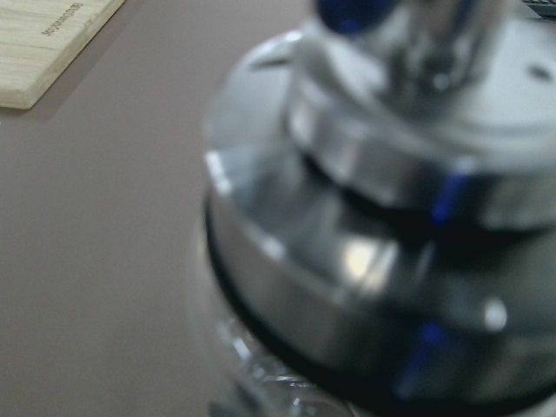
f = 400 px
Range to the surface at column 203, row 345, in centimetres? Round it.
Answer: Depth: 19 cm.
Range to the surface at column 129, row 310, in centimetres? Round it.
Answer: Depth: 20 cm.
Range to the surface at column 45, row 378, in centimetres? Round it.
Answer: Depth: 18 cm.
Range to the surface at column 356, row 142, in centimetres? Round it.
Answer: Depth: 27 cm.
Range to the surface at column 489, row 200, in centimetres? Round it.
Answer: Depth: 26 cm.
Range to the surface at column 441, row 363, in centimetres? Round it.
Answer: Depth: 18 cm.
